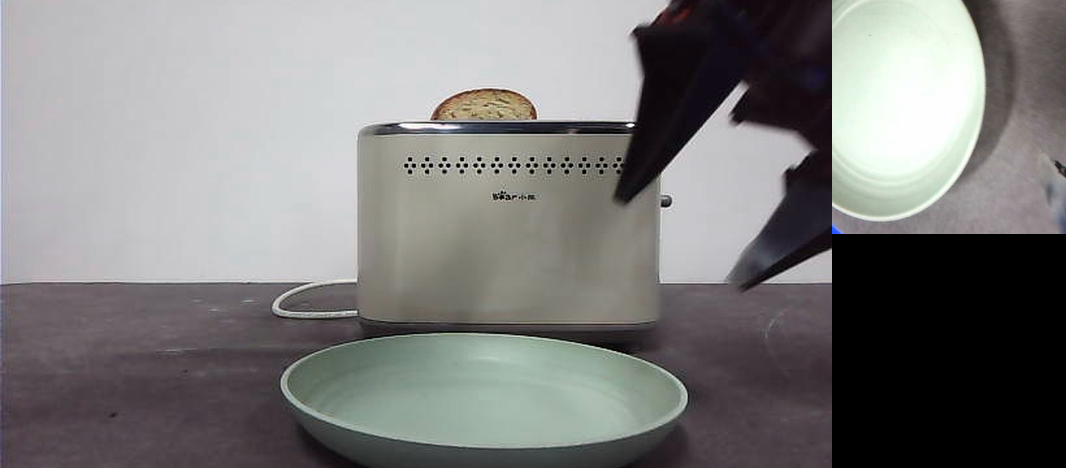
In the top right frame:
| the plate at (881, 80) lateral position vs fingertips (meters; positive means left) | +0.045 |
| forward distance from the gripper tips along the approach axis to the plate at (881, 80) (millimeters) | 122 |
